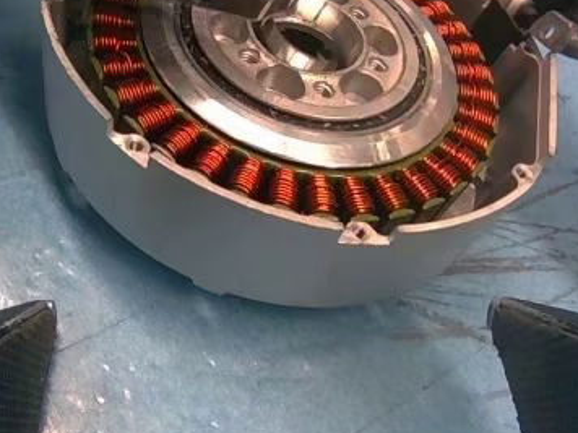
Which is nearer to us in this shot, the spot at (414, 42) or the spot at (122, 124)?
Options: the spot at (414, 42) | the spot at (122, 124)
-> the spot at (122, 124)
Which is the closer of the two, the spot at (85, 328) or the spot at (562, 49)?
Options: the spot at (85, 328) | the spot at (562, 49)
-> the spot at (85, 328)
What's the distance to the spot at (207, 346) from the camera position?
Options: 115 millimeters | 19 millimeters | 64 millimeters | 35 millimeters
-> 115 millimeters
